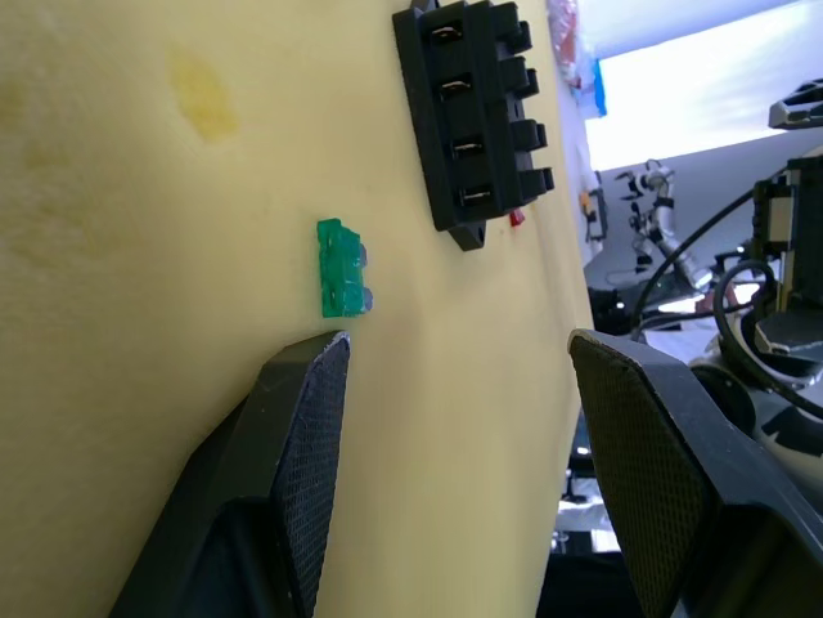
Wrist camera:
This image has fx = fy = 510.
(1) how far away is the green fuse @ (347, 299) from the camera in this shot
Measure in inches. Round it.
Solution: 4 inches
